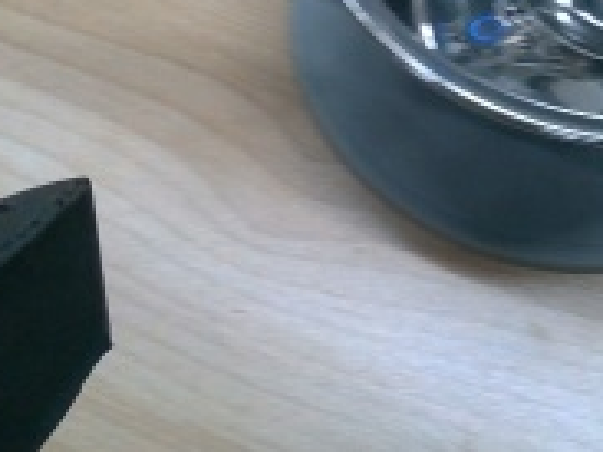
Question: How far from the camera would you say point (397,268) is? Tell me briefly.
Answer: 18.0 centimetres or so.

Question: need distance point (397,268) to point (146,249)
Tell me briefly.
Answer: I'd say 6.3 centimetres.

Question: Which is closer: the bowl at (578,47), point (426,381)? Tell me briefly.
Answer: Point (426,381) is closer.

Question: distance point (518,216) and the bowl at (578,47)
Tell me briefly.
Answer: Somewhere around 5.5 centimetres.

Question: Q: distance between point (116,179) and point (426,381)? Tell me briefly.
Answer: I'd say 9.5 centimetres.

